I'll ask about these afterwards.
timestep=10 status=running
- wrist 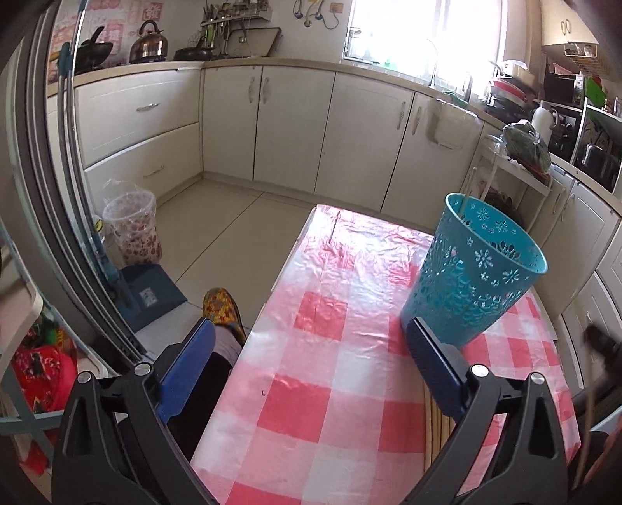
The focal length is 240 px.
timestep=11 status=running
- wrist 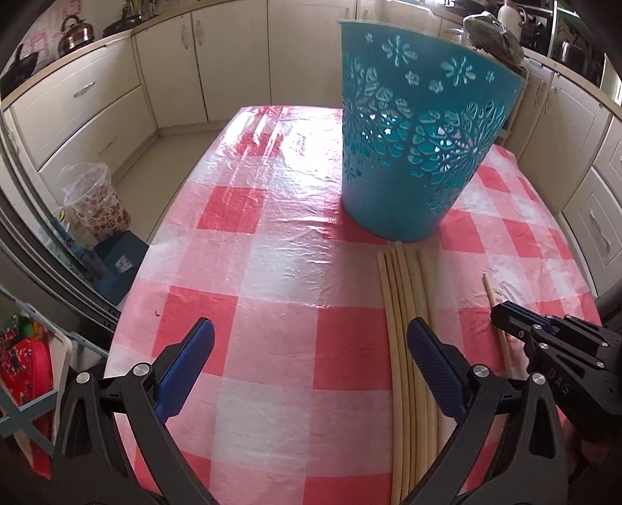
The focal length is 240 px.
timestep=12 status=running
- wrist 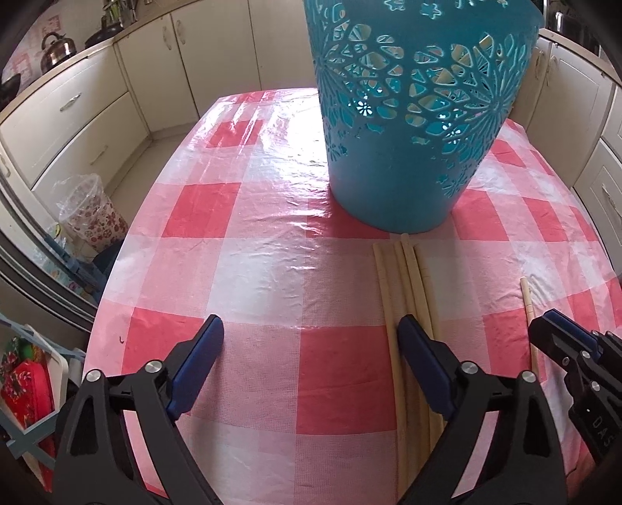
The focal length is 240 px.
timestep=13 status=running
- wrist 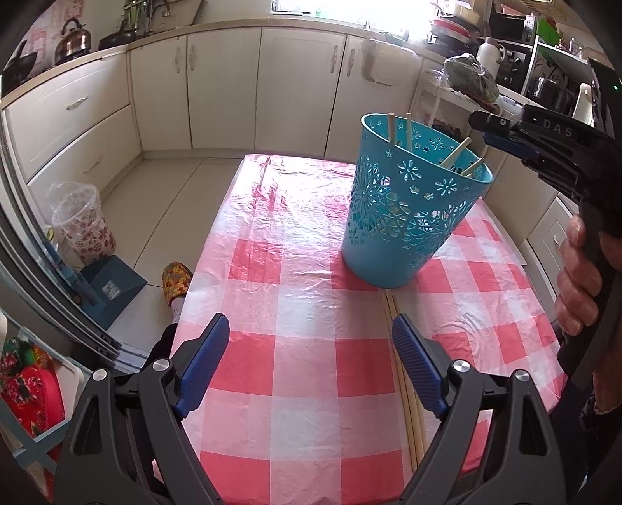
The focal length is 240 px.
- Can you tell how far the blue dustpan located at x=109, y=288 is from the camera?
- roughly 60.8 cm
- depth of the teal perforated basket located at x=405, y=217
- roughly 18.2 cm
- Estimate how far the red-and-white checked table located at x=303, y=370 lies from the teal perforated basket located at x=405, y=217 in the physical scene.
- roughly 15.4 cm
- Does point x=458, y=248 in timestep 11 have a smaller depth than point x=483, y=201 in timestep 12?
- nope
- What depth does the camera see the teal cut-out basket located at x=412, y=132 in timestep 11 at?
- roughly 11.1 cm
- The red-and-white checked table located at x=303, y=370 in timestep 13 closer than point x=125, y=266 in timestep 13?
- yep
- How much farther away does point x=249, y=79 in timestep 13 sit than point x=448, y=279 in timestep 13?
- roughly 58.8 cm
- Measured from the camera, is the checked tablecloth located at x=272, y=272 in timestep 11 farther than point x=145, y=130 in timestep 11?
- nope
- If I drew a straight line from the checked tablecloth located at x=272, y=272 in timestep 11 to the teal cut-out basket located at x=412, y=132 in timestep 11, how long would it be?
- roughly 13.1 cm
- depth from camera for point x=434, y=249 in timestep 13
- roughly 21.4 cm
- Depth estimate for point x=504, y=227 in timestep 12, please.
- roughly 15.0 cm
